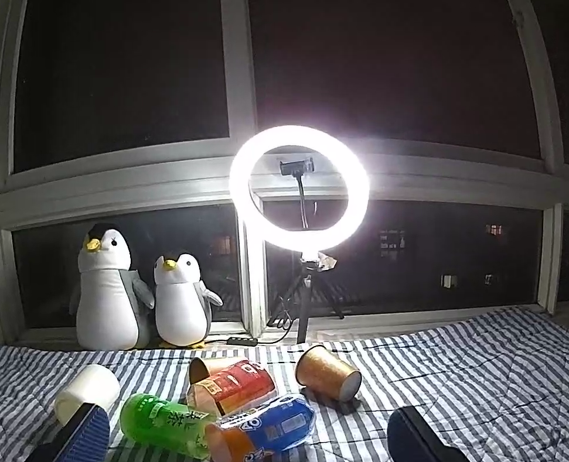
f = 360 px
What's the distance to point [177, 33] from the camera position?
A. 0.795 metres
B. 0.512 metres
A. 0.795 metres
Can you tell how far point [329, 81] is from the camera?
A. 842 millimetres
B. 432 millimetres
A. 842 millimetres
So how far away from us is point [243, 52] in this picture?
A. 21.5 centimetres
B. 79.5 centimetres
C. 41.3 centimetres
B. 79.5 centimetres
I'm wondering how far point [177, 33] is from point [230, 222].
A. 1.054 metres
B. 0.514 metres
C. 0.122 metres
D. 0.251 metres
B. 0.514 metres
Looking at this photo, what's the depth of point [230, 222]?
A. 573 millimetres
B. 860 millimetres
B. 860 millimetres
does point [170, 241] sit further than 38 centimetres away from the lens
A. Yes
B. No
A. Yes
